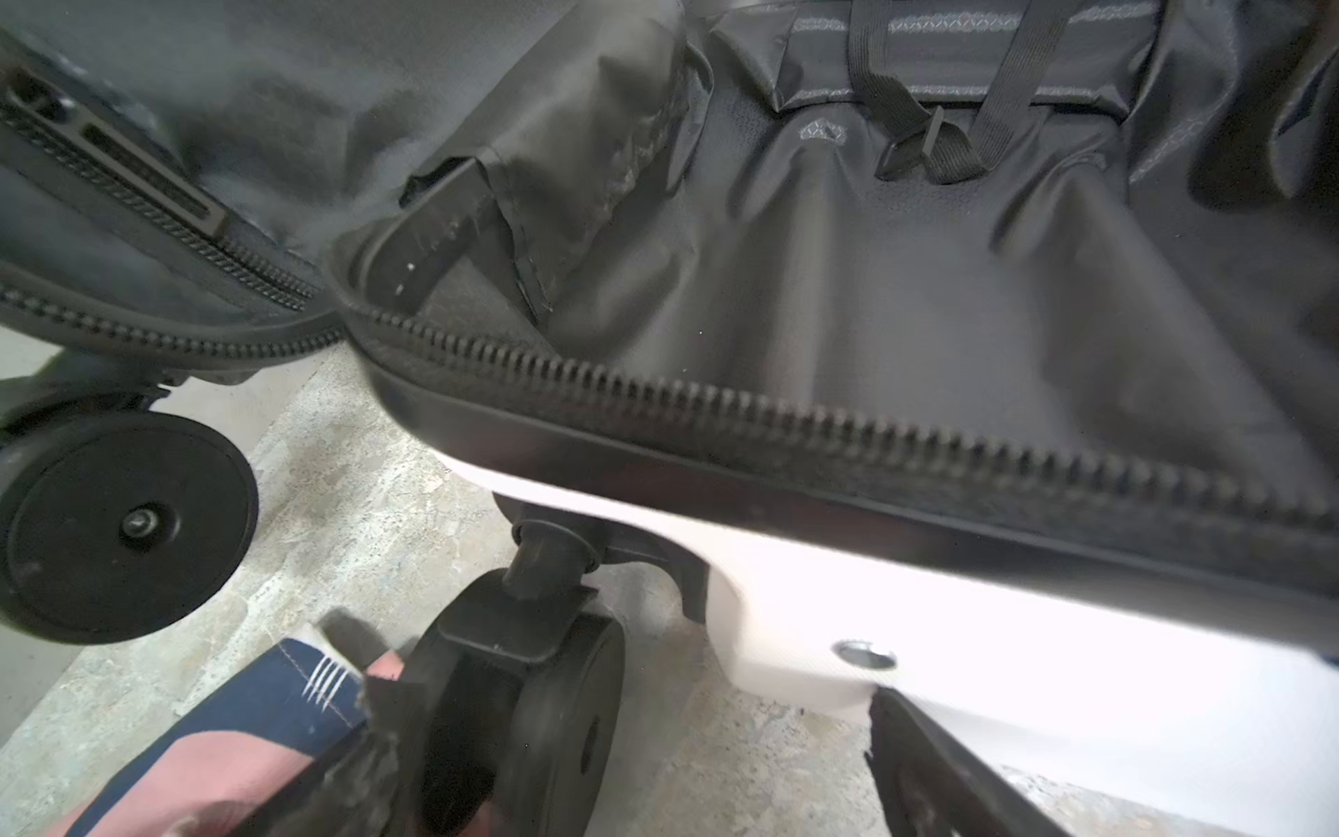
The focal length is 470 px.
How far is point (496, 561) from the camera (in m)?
0.18
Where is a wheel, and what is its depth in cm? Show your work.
Position in the image: (127, 492)
Edges: (129, 411), (129, 638)
Apparent span = 638 − 411 = 227 px
True span ≈ 5.7 cm
Depth = focal length × true span / apparent span = 470 × 5.7 / 227 = 11.8 cm
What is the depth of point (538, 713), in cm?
9.6
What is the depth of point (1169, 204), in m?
0.23
